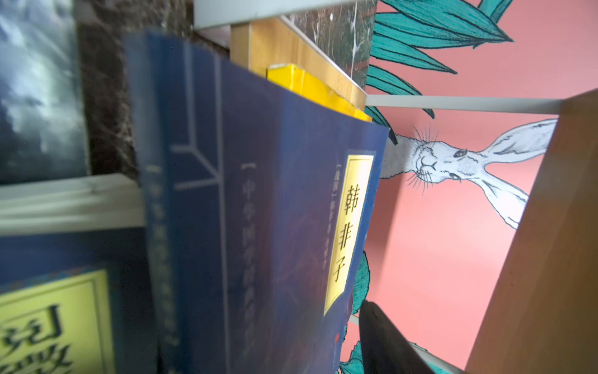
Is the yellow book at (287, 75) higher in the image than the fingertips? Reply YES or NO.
YES
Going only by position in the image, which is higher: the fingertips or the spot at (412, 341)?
the fingertips
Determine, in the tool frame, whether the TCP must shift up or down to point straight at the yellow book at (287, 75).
up
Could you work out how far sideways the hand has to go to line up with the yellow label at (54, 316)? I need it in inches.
left: 2.3
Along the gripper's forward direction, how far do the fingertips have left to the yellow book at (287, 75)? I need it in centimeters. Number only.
3.8
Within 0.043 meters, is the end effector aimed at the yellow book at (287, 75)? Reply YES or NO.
NO
